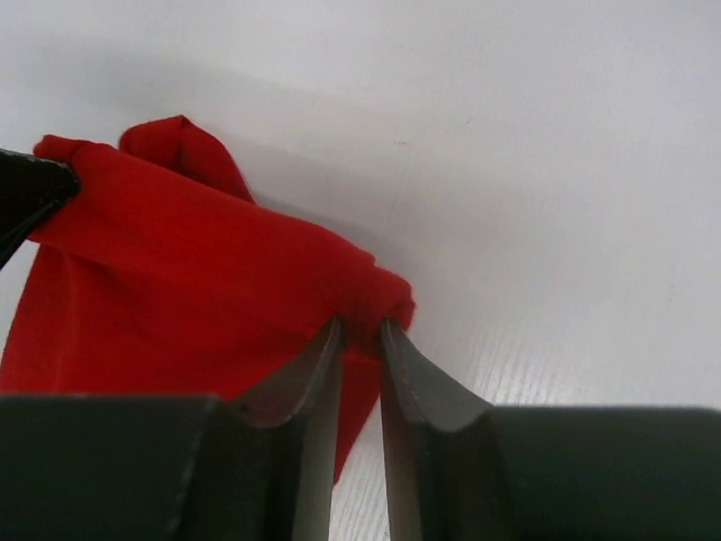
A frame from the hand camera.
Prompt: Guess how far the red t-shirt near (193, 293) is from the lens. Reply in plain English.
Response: The estimated depth of the red t-shirt near (193, 293) from the camera is 0.165 m.

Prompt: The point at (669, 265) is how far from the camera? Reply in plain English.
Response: From where the picture was taken, the point at (669, 265) is about 0.210 m away.

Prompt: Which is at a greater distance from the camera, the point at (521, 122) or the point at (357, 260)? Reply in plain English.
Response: As for the point at (521, 122) and the point at (357, 260), the farther away is the point at (521, 122).

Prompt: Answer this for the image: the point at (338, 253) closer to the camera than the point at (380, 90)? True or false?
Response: True

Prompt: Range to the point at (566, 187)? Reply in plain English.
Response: Relative to the camera, the point at (566, 187) sits at a depth of 0.220 m.

